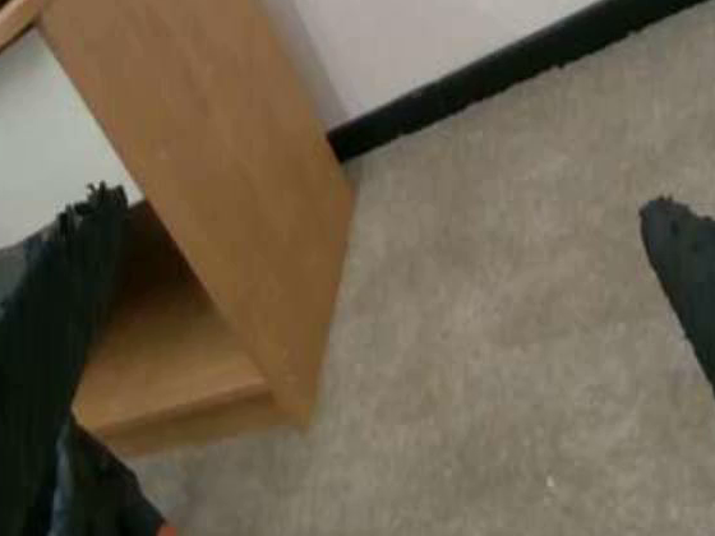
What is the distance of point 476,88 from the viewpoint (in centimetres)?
89.6

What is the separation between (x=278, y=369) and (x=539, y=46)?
0.484 metres

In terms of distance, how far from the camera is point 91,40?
53.9cm

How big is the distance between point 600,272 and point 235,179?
394 mm

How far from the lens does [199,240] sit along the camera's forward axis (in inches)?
24.56

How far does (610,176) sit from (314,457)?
404mm

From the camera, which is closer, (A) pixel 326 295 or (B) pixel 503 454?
(B) pixel 503 454

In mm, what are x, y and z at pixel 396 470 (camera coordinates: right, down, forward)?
(37, 150, 629)

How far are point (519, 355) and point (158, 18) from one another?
0.449m

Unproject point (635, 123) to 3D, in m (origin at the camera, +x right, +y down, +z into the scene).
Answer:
(0.321, -0.127, 0.725)

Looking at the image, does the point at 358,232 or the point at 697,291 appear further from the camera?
the point at 358,232

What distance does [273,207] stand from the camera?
0.747 metres

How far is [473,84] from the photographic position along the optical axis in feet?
2.930

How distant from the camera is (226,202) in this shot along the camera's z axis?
67.0cm

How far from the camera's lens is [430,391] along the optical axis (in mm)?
661

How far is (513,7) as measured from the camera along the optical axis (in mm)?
832

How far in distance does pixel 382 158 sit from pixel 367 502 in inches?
17.54

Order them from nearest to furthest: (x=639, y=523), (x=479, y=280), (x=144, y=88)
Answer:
(x=639, y=523) → (x=144, y=88) → (x=479, y=280)

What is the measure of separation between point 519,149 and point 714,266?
28.58 inches

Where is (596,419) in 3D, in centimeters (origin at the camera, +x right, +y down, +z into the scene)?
(20.6, 9.7, 55.2)

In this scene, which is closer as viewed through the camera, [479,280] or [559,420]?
[559,420]

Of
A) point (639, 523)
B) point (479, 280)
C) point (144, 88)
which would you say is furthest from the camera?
point (479, 280)

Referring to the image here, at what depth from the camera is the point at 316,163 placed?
2.794ft
